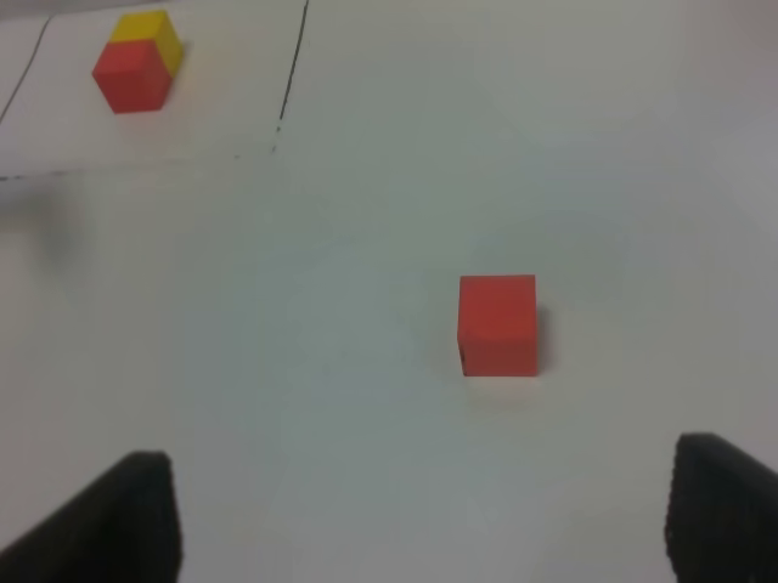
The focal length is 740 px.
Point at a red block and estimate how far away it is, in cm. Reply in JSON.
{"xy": [499, 324], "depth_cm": 37.6}
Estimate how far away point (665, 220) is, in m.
0.452
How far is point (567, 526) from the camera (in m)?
0.346
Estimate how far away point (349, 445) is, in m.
0.388
